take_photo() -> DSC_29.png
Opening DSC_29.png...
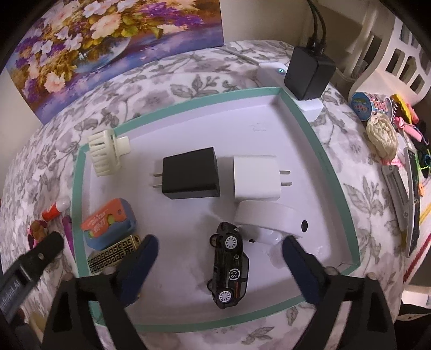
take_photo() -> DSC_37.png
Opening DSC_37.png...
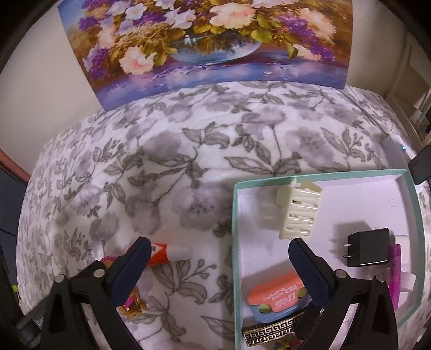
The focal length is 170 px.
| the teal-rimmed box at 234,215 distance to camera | 15.0 centimeters. |
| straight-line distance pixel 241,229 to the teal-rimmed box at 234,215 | 2.8 centimeters. |
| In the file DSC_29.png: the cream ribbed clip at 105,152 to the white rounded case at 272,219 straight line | 17.5 centimeters. |
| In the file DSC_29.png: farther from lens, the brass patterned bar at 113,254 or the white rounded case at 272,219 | The brass patterned bar. |
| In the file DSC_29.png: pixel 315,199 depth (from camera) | 15.9 centimeters. |
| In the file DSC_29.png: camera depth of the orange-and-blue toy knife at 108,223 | 14.2 centimeters. |
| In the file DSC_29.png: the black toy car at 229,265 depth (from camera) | 11.7 centimeters. |
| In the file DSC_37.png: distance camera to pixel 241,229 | 16.9 centimeters. |
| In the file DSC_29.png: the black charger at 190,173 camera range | 14.4 centimeters. |
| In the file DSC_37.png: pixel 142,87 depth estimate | 28.7 centimeters. |
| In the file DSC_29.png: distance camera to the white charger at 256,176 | 14.1 centimeters. |
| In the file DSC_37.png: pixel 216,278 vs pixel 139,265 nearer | Pixel 139,265. |
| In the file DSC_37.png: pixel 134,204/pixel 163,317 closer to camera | Pixel 163,317. |
